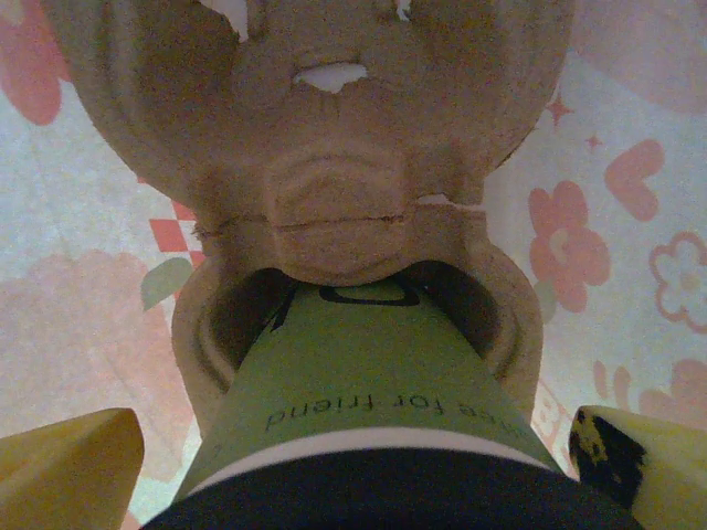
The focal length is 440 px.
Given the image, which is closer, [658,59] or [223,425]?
[223,425]

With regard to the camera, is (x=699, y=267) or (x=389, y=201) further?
(x=699, y=267)

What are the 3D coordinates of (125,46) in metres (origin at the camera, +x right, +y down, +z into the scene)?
(-0.044, -0.044, 0.085)

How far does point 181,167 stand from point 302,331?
1.85 inches

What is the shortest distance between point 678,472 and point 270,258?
0.09m

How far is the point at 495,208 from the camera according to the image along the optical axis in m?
0.15

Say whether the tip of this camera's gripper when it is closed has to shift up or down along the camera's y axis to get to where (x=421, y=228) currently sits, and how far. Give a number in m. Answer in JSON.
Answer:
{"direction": "up", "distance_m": 0.044}

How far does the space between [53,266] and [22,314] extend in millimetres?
28

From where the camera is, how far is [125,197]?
0.15 meters

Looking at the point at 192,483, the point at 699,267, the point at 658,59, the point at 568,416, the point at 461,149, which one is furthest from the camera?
the point at 568,416

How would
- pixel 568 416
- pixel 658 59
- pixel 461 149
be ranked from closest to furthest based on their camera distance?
1. pixel 461 149
2. pixel 658 59
3. pixel 568 416

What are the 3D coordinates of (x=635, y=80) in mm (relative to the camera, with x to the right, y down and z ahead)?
(85, -55, 127)

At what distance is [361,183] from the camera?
9.6 cm

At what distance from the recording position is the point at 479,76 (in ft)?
0.31

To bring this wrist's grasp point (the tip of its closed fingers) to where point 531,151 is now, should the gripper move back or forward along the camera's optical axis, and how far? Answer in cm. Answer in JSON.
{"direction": "forward", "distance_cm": 4.5}

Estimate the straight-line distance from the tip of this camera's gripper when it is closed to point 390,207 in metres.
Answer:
0.05

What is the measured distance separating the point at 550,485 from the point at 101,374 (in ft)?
0.60

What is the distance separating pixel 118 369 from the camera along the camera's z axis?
0.586 ft

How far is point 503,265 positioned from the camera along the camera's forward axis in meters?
0.10

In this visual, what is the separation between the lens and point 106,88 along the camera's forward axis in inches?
3.46

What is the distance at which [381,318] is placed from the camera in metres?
0.09

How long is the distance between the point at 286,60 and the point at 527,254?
0.10 metres

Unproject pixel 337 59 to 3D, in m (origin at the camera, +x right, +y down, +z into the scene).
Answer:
(-0.003, -0.056, 0.117)

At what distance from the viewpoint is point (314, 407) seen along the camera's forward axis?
0.06 metres

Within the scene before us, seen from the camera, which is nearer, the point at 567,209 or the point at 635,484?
the point at 635,484

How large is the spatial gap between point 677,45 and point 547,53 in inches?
2.65

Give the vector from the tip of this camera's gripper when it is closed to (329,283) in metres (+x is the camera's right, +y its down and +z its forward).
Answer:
(-0.006, -0.031, 0.014)
